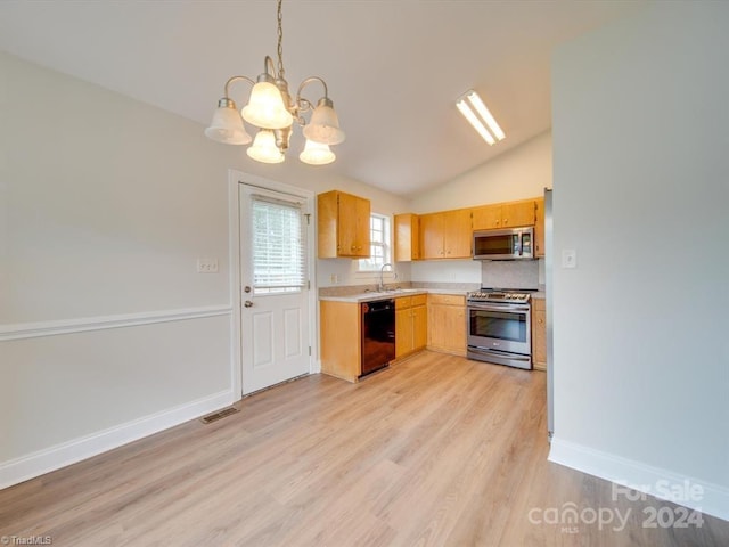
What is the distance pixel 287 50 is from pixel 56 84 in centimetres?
155

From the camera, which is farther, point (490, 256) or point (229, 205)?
point (490, 256)

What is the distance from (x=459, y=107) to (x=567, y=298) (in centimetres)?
212

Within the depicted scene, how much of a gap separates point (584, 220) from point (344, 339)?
8.35 feet

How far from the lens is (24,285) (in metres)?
1.78

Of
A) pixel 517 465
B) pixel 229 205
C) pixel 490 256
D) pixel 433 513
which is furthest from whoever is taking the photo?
pixel 490 256

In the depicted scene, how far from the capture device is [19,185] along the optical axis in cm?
178

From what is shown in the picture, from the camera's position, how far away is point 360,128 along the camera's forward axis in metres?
2.97

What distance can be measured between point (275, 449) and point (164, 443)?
2.83 feet

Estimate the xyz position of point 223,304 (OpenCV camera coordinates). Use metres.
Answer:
(-1.35, 0.30, 2.74)

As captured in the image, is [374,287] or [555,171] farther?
[374,287]

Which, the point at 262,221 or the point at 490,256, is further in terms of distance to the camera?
the point at 490,256

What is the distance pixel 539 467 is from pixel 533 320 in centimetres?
217

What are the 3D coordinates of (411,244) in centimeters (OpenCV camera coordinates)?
(79, -49, 479)

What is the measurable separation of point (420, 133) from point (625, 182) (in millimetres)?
2102

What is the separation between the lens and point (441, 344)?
439 cm

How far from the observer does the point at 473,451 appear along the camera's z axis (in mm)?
2004

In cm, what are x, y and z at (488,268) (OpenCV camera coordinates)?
(194, -8, 447)

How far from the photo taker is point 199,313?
257 centimetres

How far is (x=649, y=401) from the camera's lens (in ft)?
5.51

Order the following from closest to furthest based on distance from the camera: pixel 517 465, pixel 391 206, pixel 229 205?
1. pixel 517 465
2. pixel 229 205
3. pixel 391 206

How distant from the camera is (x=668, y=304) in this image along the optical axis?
1.64 metres

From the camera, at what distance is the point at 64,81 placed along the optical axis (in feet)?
6.34
